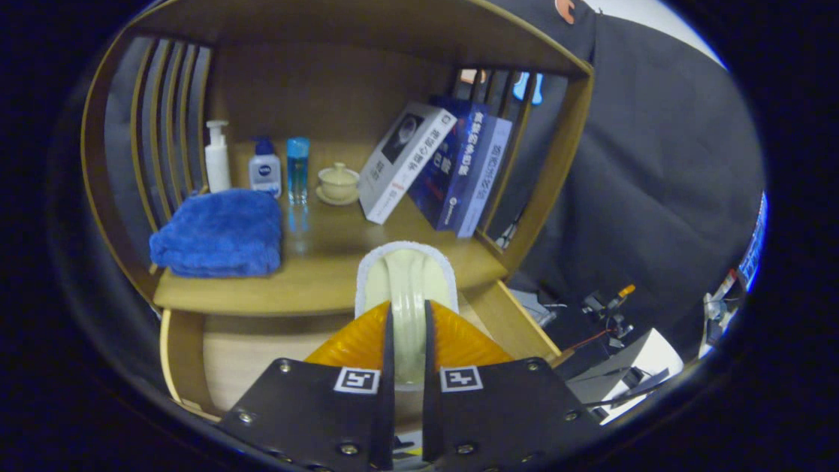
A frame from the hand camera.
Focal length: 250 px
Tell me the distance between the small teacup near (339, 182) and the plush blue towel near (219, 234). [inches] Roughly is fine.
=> Around 9 in.
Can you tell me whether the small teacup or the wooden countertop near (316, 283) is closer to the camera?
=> The wooden countertop.
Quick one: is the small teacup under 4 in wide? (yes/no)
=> Yes.
